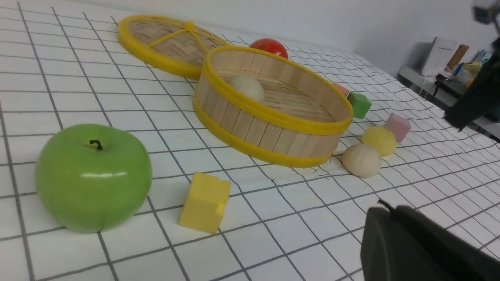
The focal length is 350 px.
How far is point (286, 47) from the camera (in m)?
0.91
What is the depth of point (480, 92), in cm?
39.5
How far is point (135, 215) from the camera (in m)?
0.30
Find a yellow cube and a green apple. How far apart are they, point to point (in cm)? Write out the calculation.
Yellow cube: pixel (202, 215), depth ≈ 29.8 cm
Green apple: pixel (92, 170), depth ≈ 23.5 cm
Offset across the image ≈ 7.6 cm
Depth offset = 29.8 - 23.5 = 6.3 cm
Distance = sqrt(offset across the image^2 + depth offset^2) = sqrt(7.6^2 + 6.3^2) = 9.9 cm
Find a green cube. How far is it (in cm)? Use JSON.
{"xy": [360, 102], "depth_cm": 63.9}
